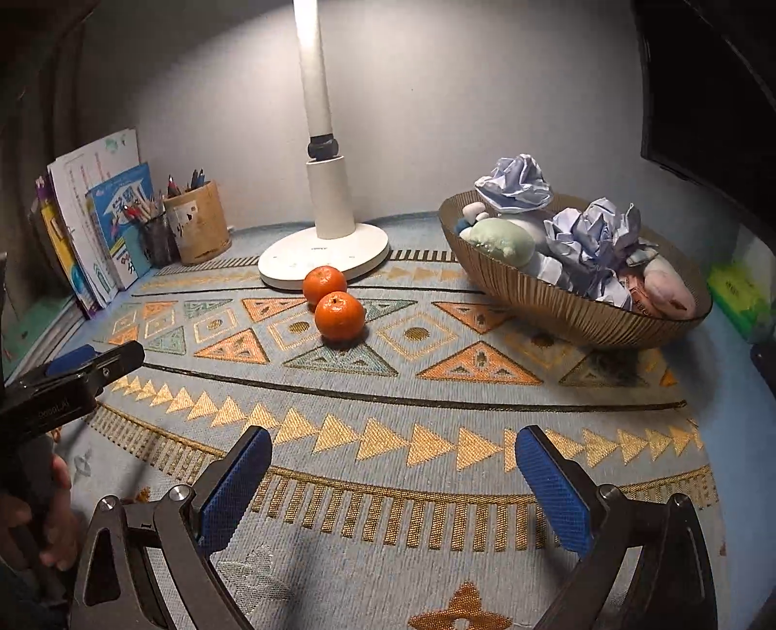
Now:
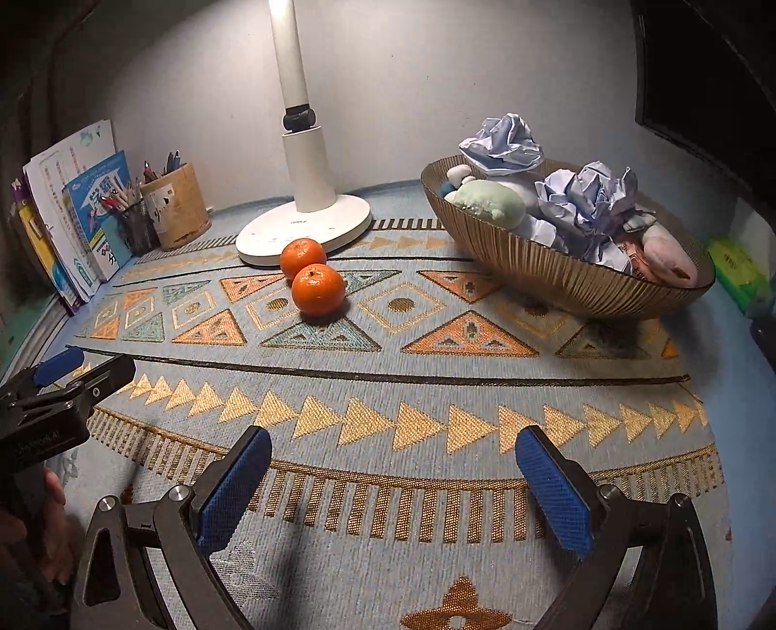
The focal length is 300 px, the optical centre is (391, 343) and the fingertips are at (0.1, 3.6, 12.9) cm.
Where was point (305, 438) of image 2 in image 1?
[325, 452]
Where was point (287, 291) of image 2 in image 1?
[308, 315]
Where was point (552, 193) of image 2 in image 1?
[559, 232]
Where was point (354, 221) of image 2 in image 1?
[373, 251]
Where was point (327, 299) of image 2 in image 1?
[348, 325]
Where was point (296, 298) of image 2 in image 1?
[318, 323]
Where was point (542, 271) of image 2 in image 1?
[547, 306]
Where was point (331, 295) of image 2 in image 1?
[352, 322]
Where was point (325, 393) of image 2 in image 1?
[344, 412]
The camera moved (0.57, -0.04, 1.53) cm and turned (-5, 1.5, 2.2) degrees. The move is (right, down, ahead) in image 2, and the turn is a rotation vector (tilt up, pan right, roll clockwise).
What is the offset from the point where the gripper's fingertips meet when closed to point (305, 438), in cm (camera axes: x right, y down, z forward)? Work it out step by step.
Match in image 1: (325, 452)
Lens distortion: too large to triangulate
Depth ≈ 14.7 cm
Right of the camera ≈ -4.5 cm
Down from the camera ≈ 5.0 cm
From the fingertips = (right, down, depth) − fingertips = (-4.5, 5.0, 14.7) − (0.1, 3.6, 12.9) = (-4.6, 1.4, 1.8) cm
Between the fingers? maybe
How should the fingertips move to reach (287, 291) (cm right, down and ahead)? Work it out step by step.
Match in image 1: (308, 315)
Lens distortion: too large to triangulate
Depth ≈ 23.8 cm
Right of the camera ≈ -8.7 cm
Down from the camera ≈ -4.3 cm
From the fingertips = (right, down, depth) − fingertips = (-8.7, -4.3, 23.8) − (0.1, 3.6, 12.9) = (-8.8, -7.9, 10.9) cm
Between the fingers? no
